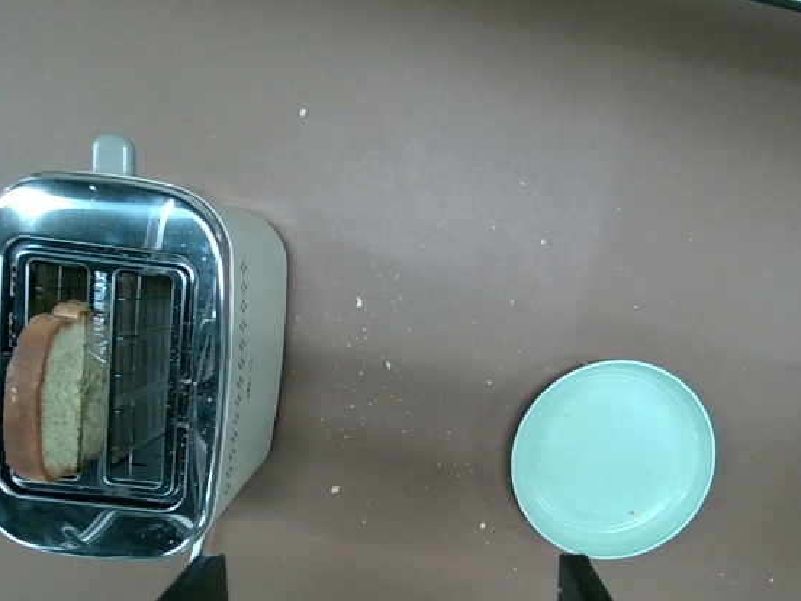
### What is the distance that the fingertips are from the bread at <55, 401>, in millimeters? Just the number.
257

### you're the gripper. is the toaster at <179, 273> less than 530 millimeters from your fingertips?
yes

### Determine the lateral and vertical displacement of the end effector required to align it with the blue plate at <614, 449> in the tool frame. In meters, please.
right: 0.19, down: 0.07

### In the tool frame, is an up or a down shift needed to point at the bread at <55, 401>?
up

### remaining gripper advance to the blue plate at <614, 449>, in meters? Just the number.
0.38

